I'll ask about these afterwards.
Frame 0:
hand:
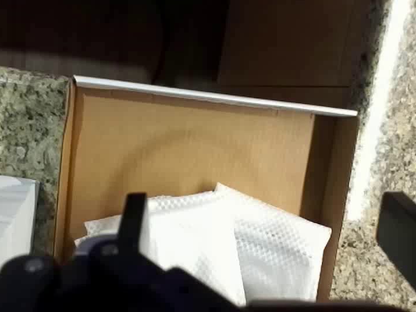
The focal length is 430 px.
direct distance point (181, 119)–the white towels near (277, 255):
189 mm
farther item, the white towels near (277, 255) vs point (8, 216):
the white towels near (277, 255)
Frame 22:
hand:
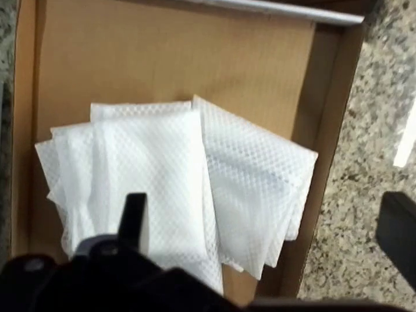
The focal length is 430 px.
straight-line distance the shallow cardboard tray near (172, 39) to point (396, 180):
305 mm
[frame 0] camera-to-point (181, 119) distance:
492 mm
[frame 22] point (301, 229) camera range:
524 mm
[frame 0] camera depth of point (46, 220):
463 mm
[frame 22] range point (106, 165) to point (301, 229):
248 mm
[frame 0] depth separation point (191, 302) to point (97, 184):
389 mm
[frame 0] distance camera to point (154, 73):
1347 mm
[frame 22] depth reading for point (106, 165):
437 mm
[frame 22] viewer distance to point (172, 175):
446 mm
